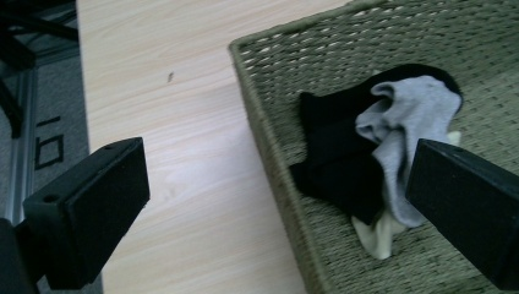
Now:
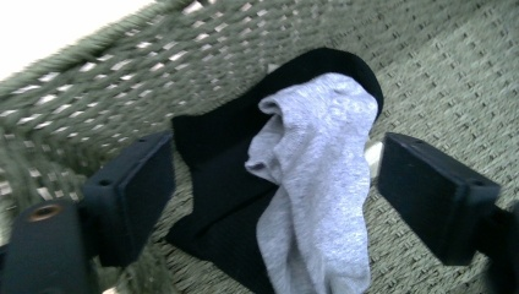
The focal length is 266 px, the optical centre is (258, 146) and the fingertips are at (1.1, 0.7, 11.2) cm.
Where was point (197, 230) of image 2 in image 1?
[315, 166]
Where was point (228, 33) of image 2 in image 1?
[365, 36]
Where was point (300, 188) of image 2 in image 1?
[408, 135]
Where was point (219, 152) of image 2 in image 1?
[329, 123]
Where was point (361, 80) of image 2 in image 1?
[448, 84]
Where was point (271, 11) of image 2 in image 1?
[394, 27]
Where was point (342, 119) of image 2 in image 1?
[436, 99]
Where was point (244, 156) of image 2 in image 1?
[351, 125]
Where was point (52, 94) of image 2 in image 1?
[269, 47]
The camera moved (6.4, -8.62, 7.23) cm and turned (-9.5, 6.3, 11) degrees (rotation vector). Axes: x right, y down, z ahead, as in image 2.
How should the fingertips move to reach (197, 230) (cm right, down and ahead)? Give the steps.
Match in image 1: (315, 166)
Lens distortion: small
Without the rotation = (315, 166) rotated by (9.5, -6.3, -11) degrees = (284, 114)
Shift in y = 114 − 230 = -116 px
Pixels from centre = 114 − 146 = -32 px
Depth = (focal length × move down − pixels from centre × move ahead) / shift = (266 × (-8.62) − (-32) × 7.23) / (-116) = (-2292.92 − (-231.36)) / (-116) = -2061.56 / (-116) = 17.8 cm
Right of the camera = (x − centre x) × depth / focal length = (197 − 258) × 17.8 / 266 = -4.1 cm
Down from the camera = (y − centre y) × depth / focal length = (230 − 146) × 17.8 / 266 = 5.6 cm
From the fingertips = (right, down, depth) − fingertips = (-4.1, 5.6, 17.8) − (1.1, 0.7, 11.2) = (-5.2, 4.9, 6.6) cm
Would the fingertips close on that exact spot? no
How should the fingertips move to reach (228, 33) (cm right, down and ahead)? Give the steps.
Match in image 1: (365, 36)
Lens distortion: small
Without the rotation = (365, 36) rotated by (9.5, -6.3, -11) degrees = (312, -32)
Shift in x = 312 − 228 = 84 px
Pixels from centre = 312 − 258 = 54 px
Depth = (focal length × move right − pixels from centre × move ahead) / shift = (266 × 6.4 − 54 × 7.23) / 84 = (1702.4 − 390.42) / 84 = 1311.98 / 84 = 15.6 cm
Right of the camera = (x − centre x) × depth / focal length = (228 − 258) × 15.6 / 266 = -1.8 cm
Down from the camera = (y − centre y) × depth / focal length = (33 − 146) × 15.6 / 266 = -6.6 cm
From the fingertips = (right, down, depth) − fingertips = (-1.8, -6.6, 15.6) − (1.1, 0.7, 11.2) = (-2.9, -7.3, 4.4) cm
Would the fingertips close on that exact spot? no
